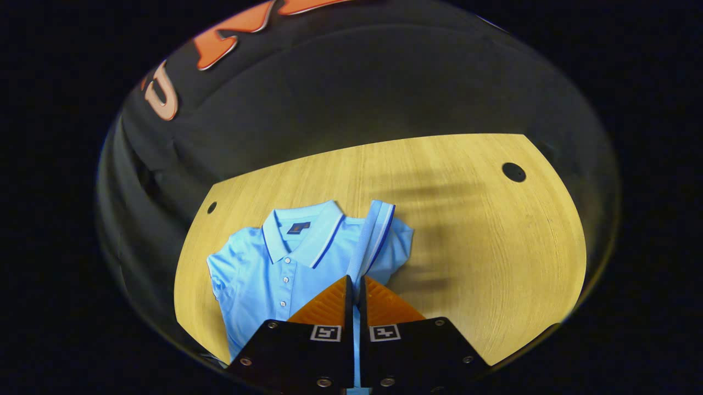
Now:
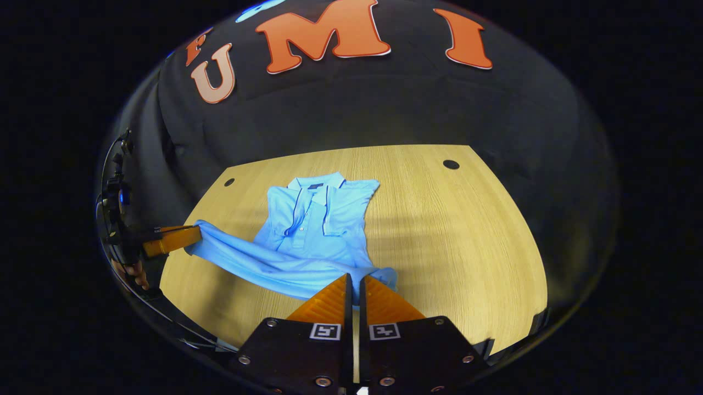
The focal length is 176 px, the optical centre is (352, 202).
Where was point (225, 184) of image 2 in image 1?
[208, 211]
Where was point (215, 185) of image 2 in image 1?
[199, 213]
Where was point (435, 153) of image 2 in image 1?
[486, 149]
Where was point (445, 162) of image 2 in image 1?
[504, 168]
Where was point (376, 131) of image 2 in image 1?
[390, 116]
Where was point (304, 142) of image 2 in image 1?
[286, 145]
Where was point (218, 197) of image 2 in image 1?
[203, 227]
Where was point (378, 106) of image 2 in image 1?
[387, 75]
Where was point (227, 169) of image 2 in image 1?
[211, 188]
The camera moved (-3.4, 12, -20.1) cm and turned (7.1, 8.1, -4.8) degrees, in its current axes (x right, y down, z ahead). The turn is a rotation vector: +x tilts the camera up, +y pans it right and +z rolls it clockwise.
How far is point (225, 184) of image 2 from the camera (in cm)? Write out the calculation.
Same point in image 1: (208, 211)
Lens distortion: too large to triangulate
Depth ~ 57.7 cm
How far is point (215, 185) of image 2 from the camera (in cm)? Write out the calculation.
Same point in image 1: (199, 213)
Lens distortion: too large to triangulate
Depth ~ 59.7 cm
